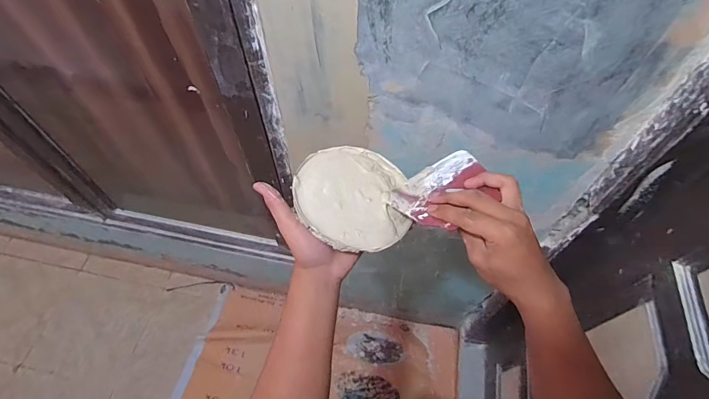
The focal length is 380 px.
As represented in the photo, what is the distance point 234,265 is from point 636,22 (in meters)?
1.32

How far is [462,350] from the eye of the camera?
1.43 metres

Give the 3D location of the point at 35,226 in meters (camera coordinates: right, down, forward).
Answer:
(-1.288, 0.109, 1.548)

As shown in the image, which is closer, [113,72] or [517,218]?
[517,218]

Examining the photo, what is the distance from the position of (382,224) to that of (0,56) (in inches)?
41.37

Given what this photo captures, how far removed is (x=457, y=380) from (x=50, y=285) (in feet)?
5.43

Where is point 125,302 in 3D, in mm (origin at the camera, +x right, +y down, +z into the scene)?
(-917, 414, 1533)

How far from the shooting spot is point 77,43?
39.74 inches

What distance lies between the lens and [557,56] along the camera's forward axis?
19.60 inches

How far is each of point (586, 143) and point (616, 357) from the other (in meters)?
0.37

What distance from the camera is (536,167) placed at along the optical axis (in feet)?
2.23

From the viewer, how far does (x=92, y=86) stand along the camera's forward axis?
3.664ft

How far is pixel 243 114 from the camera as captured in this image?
0.75 metres

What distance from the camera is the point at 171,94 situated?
1047 mm

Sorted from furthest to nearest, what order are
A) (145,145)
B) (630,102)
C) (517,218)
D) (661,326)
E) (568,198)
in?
1. (145,145)
2. (568,198)
3. (661,326)
4. (630,102)
5. (517,218)

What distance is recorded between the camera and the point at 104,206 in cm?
124.8

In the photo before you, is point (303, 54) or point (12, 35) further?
point (12, 35)

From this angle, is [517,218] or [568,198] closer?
[517,218]

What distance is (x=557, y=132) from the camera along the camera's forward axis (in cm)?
59.9

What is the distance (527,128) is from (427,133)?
15.8cm

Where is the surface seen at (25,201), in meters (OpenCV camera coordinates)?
(-1.183, 0.008, 1.378)

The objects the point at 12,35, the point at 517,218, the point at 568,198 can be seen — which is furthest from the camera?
the point at 12,35

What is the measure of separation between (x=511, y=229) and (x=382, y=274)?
2.884ft
